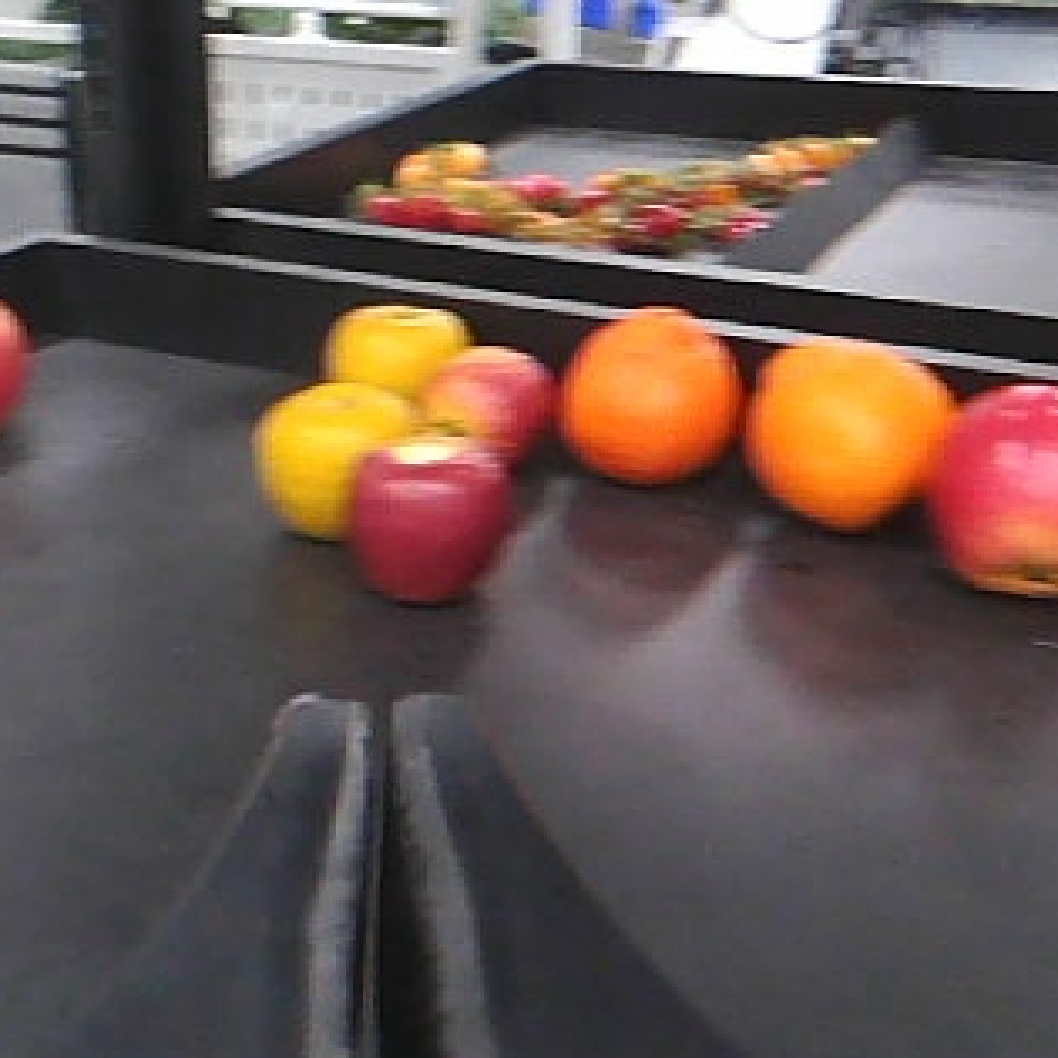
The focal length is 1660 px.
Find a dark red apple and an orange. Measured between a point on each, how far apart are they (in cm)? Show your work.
Dark red apple: pixel (1042, 495), depth ≈ 73.0 cm
Orange: pixel (848, 418), depth ≈ 80.6 cm
Gap across the image ≈ 7.1 cm
Depth gap = 80.6 - 73.0 = 7.6 cm
Total distance = √(gap across the image² + depth gap²) = √(7.1² + 7.6²) = 10.4 cm
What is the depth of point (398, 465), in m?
0.758
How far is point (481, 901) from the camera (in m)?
0.091
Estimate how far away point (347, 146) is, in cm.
150.4
